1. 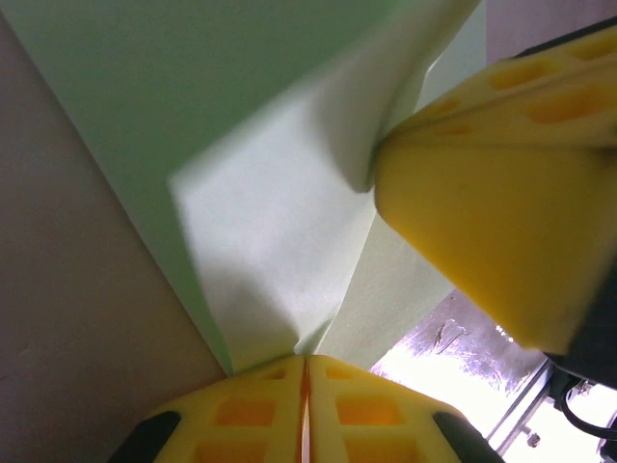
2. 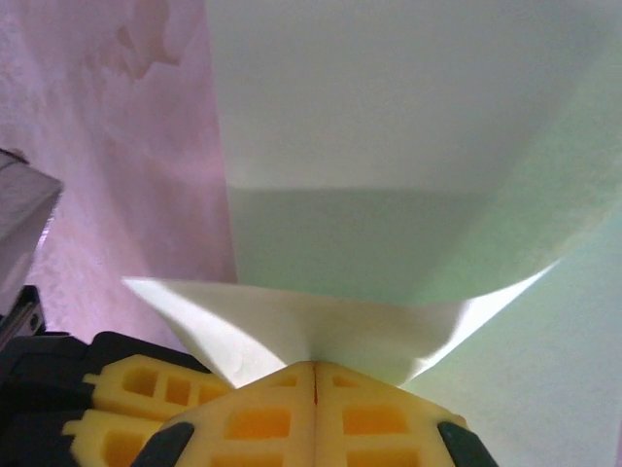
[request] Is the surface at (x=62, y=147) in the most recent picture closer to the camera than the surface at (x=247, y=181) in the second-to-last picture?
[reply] nope
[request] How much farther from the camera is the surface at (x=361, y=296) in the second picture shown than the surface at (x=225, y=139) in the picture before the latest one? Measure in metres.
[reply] 0.031 m
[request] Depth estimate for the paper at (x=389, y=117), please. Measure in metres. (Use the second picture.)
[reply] approx. 0.079 m
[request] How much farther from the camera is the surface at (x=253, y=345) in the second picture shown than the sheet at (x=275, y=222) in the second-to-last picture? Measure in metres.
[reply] 0.032 m
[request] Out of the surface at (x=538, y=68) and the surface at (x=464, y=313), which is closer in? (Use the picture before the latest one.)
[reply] the surface at (x=538, y=68)
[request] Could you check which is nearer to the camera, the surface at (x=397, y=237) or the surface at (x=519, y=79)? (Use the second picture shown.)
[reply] the surface at (x=519, y=79)
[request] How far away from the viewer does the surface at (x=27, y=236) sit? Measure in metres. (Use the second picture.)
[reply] approx. 0.091 m
